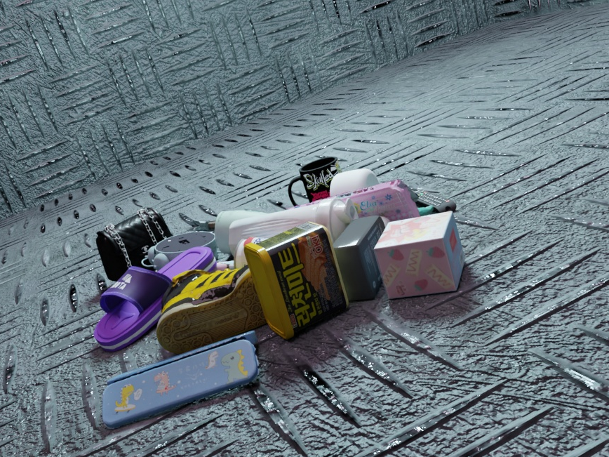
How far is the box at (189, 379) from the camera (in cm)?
83.1
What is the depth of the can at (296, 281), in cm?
87.2
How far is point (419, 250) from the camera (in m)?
0.83
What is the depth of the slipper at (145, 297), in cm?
110.0
